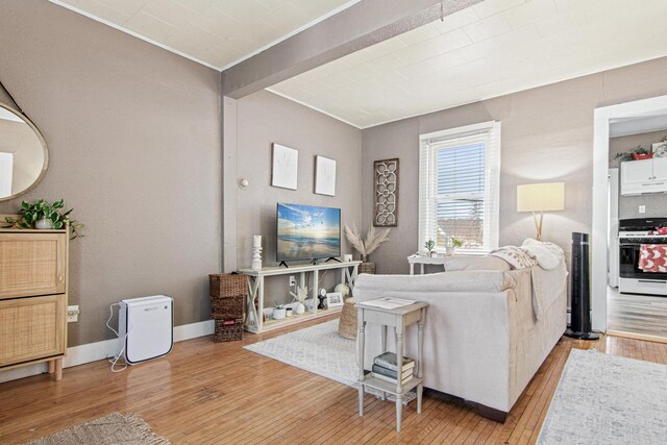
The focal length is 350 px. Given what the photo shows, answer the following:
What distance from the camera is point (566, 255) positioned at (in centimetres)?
399

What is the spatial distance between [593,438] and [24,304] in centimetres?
345

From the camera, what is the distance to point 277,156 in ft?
14.4

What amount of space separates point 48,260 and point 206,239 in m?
1.41

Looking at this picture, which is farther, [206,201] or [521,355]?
[206,201]

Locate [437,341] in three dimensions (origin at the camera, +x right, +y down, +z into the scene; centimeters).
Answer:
(63, 72, 211)

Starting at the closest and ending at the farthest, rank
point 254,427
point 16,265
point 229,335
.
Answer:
point 254,427
point 16,265
point 229,335

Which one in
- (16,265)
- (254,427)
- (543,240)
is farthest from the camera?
(543,240)

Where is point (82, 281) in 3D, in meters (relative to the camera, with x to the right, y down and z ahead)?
(-2.01, 0.48, 2.80)

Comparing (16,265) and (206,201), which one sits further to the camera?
(206,201)

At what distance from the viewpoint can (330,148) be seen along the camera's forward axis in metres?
5.25

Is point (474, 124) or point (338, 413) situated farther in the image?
point (474, 124)

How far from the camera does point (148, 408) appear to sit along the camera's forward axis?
211 cm

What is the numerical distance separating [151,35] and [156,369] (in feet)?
9.41

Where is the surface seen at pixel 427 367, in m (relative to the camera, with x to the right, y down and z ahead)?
(0.58, 0.90, 2.16)

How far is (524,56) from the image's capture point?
349cm

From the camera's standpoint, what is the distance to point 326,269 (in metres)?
4.90

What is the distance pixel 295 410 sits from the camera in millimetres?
2092

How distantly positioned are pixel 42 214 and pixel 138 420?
1.59 metres

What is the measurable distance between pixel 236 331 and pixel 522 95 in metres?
4.31

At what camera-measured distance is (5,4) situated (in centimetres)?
246

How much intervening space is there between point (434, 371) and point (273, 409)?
3.29 feet

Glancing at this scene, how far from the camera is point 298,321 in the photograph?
4.11 meters
